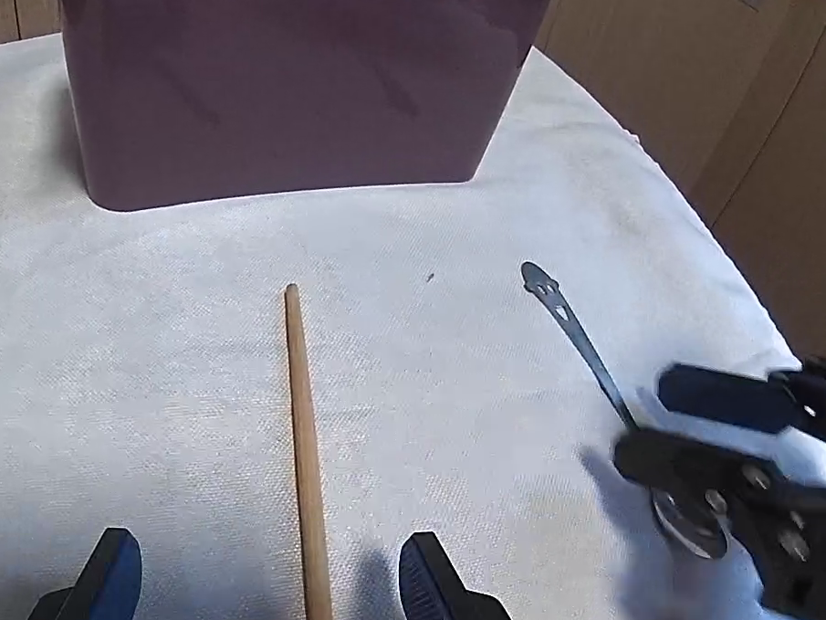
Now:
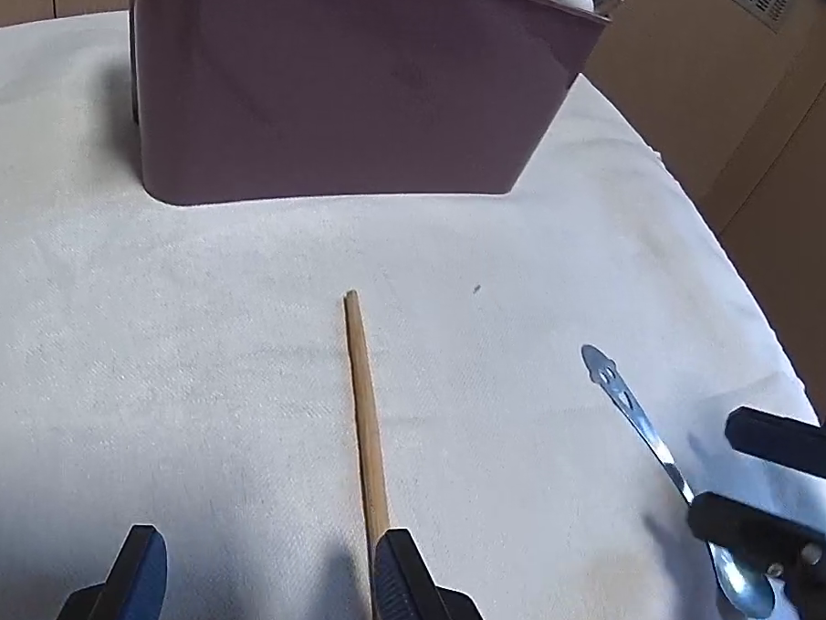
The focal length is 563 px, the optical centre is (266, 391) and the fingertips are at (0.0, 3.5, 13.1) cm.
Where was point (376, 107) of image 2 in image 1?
[313, 97]
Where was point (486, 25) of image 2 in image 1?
[424, 3]
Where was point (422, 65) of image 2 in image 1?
[363, 51]
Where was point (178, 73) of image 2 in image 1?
[107, 77]
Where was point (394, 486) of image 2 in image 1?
[331, 479]
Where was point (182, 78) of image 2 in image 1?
[112, 82]
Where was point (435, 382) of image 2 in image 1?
[380, 373]
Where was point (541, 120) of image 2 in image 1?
[495, 99]
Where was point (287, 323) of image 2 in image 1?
[223, 320]
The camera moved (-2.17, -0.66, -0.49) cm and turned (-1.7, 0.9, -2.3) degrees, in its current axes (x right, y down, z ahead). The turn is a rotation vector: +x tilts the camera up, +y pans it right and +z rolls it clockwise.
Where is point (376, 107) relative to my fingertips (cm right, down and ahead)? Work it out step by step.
Match in image 1: (313, 97)
Lens distortion: too large to triangulate
Depth: about 17.8 cm
Right of the camera: about 3.9 cm
Down from the camera: about -10.0 cm
From the fingertips = (right, down, depth) - fingertips = (3.9, -10.0, 17.8) - (0.0, 3.5, 13.1) = (3.9, -13.5, 4.7) cm
Between the fingers? no
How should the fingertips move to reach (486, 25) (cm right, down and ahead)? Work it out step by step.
Match in image 1: (424, 3)
Lens distortion: too large to triangulate
Depth: about 15.0 cm
Right of the camera: about 7.4 cm
Down from the camera: about -12.4 cm
From the fingertips = (right, down, depth) - fingertips = (7.4, -12.4, 15.0) - (0.0, 3.5, 13.1) = (7.4, -15.9, 1.9) cm
Between the fingers? no
